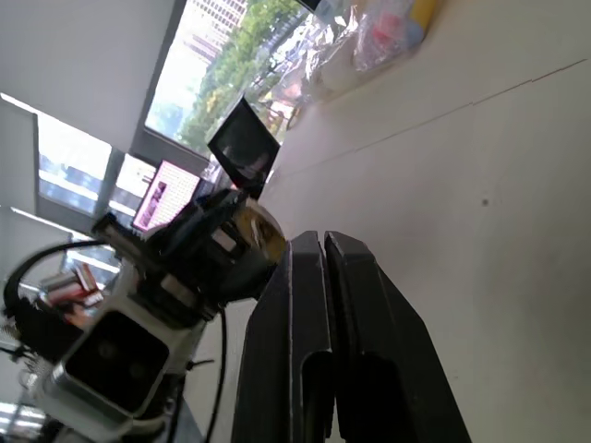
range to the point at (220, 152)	122.0 centimeters.
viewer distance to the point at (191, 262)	18.7 centimeters.
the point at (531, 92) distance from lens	23.6 centimeters.
